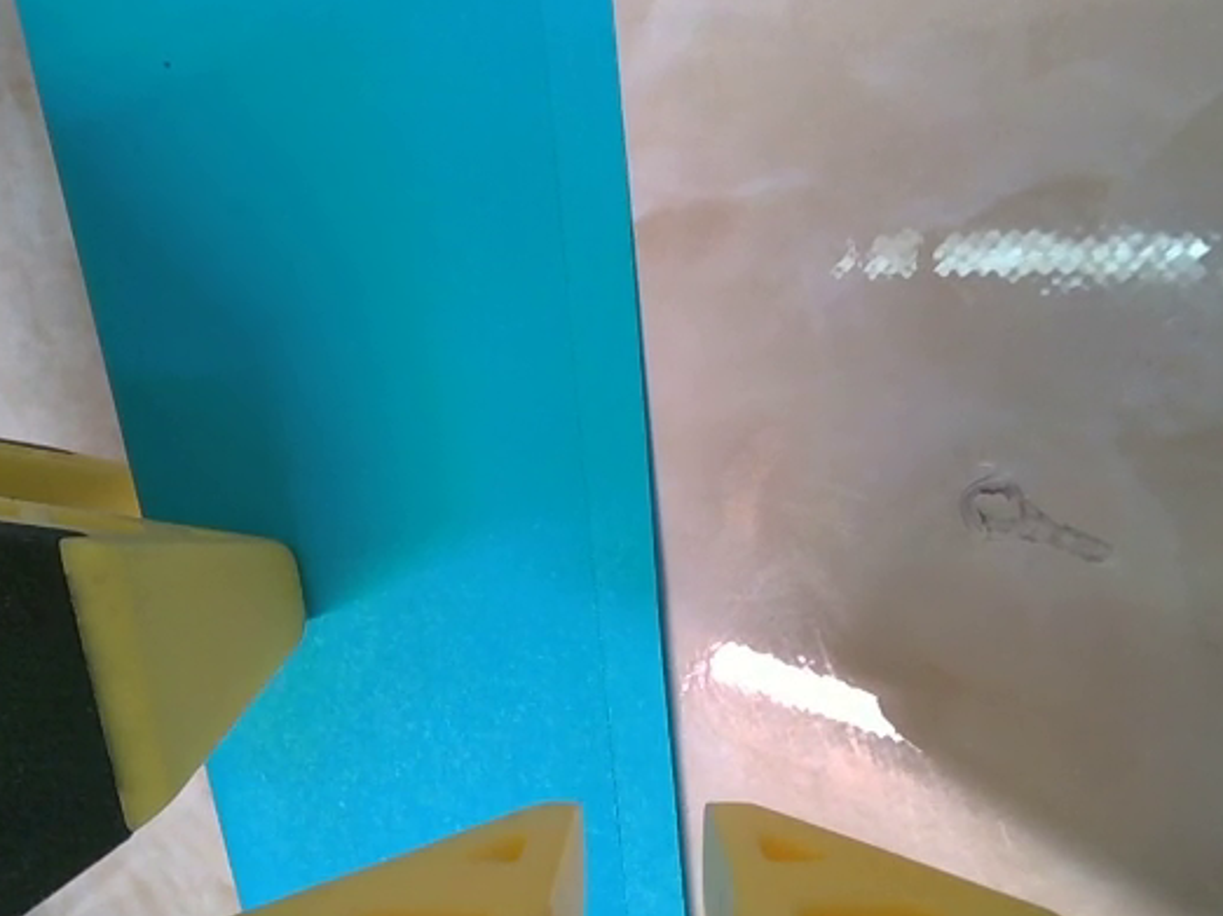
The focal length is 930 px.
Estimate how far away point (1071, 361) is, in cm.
8.3
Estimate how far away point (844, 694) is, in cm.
10.6
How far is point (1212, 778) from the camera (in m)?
0.084
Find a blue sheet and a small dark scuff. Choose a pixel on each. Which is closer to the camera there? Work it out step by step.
Blue sheet: pixel (340, 141), depth ~ 12.4 cm
Small dark scuff: pixel (996, 509), depth ~ 9.0 cm
Depths: 9.0 < 12.4
Closer to the camera: small dark scuff
